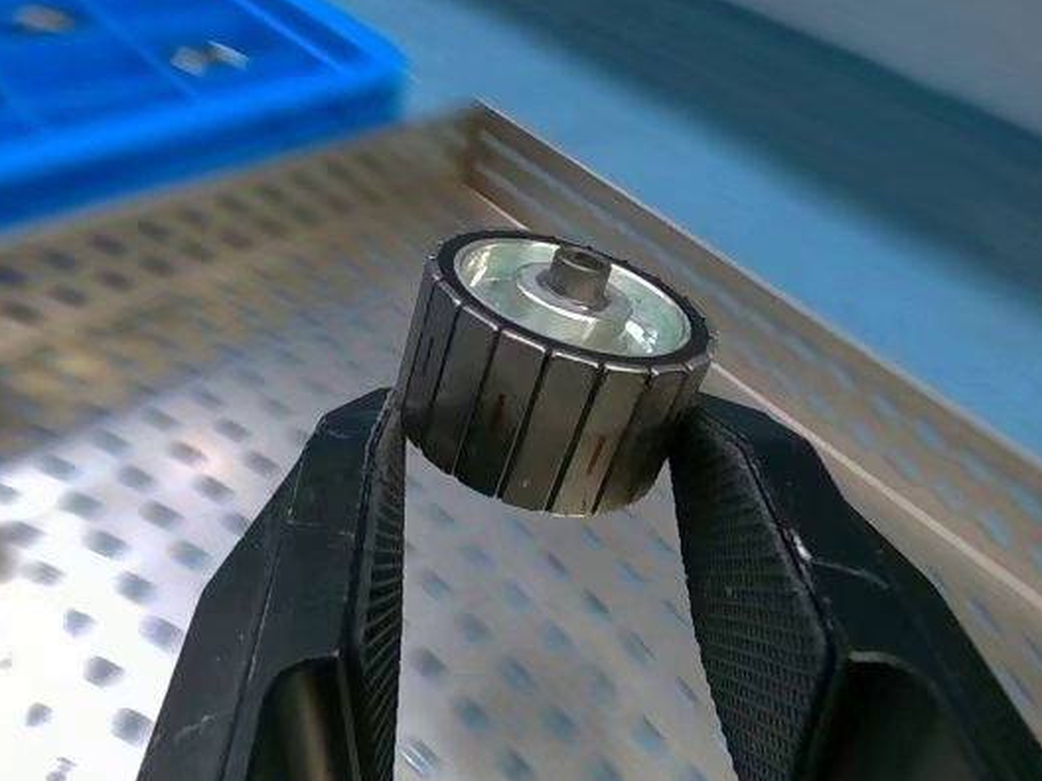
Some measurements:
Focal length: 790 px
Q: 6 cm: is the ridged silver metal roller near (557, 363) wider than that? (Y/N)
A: N
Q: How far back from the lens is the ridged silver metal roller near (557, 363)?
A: The ridged silver metal roller near (557, 363) sits about 81 mm away.
